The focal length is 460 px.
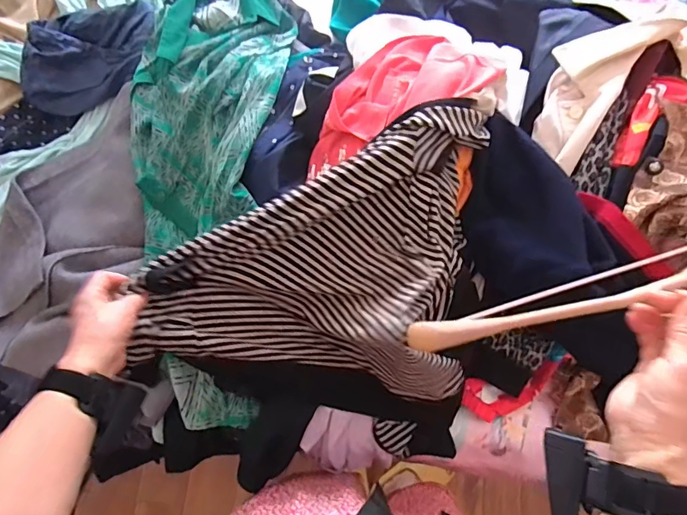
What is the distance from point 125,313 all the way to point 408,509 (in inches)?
19.21

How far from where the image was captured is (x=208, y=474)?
1.225 metres

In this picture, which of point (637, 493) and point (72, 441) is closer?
point (637, 493)

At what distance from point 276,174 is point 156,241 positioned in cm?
20.9

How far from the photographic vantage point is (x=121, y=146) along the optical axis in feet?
2.354

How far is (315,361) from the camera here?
2.149 ft

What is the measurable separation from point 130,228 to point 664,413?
669 millimetres

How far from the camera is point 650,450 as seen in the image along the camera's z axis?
321 mm

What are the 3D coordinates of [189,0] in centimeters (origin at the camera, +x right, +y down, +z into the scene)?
(-25.4, -42.2, 75.7)

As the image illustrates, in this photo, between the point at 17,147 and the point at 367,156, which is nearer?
the point at 367,156

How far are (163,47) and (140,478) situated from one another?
3.307 feet

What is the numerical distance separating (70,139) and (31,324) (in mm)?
322

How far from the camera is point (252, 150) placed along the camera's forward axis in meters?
0.662

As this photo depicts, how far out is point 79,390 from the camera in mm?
403

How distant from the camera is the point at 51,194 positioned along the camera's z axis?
0.765 m

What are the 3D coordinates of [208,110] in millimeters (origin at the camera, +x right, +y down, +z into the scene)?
(-201, -220, 689)

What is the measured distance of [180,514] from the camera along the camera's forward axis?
1.182 meters

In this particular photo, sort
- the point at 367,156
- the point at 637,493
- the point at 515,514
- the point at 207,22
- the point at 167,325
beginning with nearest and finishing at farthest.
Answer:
the point at 637,493
the point at 167,325
the point at 367,156
the point at 207,22
the point at 515,514

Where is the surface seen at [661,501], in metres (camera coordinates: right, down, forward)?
(0.211, 0.161, 0.305)

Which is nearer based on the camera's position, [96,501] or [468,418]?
[468,418]

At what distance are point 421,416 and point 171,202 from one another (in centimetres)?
49.7

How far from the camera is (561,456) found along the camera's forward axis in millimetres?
360

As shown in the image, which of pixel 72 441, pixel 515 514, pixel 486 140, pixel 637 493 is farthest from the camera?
pixel 515 514
